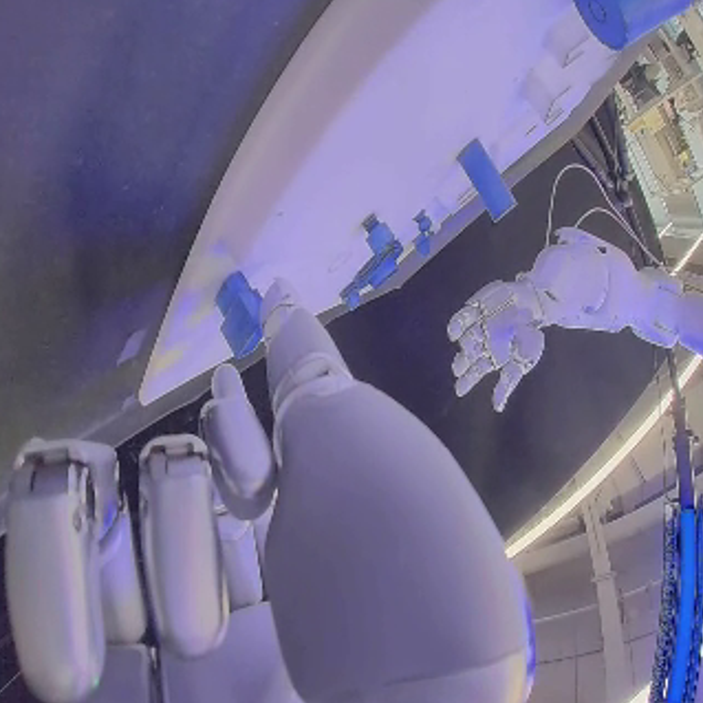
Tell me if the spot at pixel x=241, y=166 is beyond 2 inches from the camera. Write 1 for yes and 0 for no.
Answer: 1
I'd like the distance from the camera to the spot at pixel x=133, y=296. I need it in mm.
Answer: Maybe 86 millimetres.
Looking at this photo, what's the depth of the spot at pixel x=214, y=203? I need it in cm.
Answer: Close to 8.4 centimetres.
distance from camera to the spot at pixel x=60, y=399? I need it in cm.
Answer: Estimated at 8.5 centimetres.
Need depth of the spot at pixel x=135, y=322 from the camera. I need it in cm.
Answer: Its depth is about 9.7 centimetres.
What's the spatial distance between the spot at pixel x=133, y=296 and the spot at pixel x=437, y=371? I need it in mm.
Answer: Best guess: 1144 millimetres.
